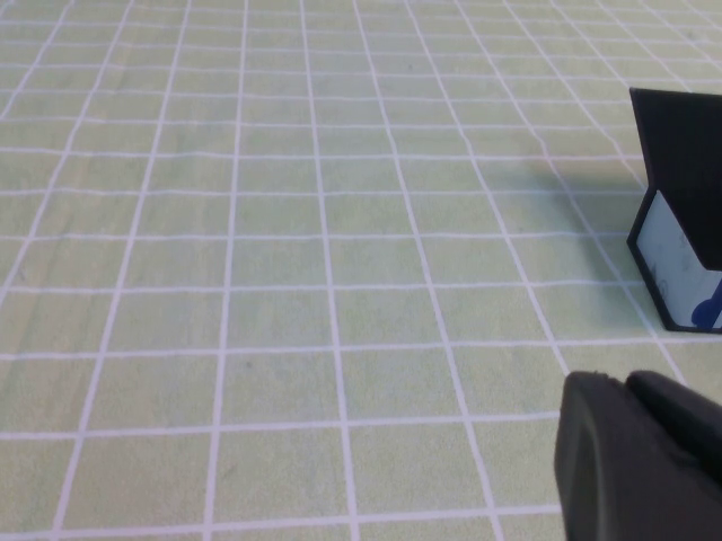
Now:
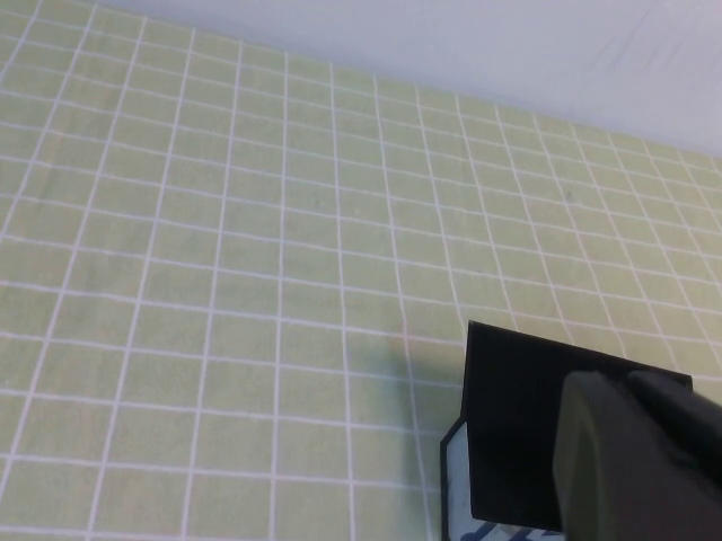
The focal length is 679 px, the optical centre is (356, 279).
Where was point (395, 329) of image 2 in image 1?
[533, 153]
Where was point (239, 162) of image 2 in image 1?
[318, 47]
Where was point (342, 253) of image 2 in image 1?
[450, 101]
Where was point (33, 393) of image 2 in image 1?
[134, 237]
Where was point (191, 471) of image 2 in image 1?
[330, 288]
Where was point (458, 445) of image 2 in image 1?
[656, 218]
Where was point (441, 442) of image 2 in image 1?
[628, 240]
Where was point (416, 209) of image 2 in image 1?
[522, 61]
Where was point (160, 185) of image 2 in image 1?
[239, 71]
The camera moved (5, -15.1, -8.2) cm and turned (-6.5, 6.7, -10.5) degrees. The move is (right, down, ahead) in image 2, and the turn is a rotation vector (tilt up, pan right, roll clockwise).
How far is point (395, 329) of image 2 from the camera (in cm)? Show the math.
Same point in image 1: (533, 153)
Lens distortion: small
Corrected for the turn = (533, 153) rotated by (6.5, -6.7, 10.5) degrees = (481, 103)
Parallax in y = 103 - 329 = -226 px
Pixels from centre = 103 - 279 = -176 px
Depth = (focal length * move down - pixels from centre * move ahead) / parallax = (679 * (-15.1) - (-176) * (-8.2)) / (-226) = (-10252.9 - 1443.2) / (-226) = -11696.1 / (-226) = 51.8 cm
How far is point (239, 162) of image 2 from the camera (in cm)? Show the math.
Same point in image 1: (318, 47)
Lens distortion: small
Corrected for the turn = (318, 47) rotated by (6.5, -6.7, 10.5) degrees = (287, -56)
Parallax in y = -56 - 162 = -218 px
Pixels from centre = -56 - 279 = -335 px
Depth = (focal length * move down - pixels from centre * move ahead) / parallax = (679 * (-15.1) - (-335) * (-8.2)) / (-218) = (-10252.9 - 2747) / (-218) = -12999.9 / (-218) = 59.6 cm
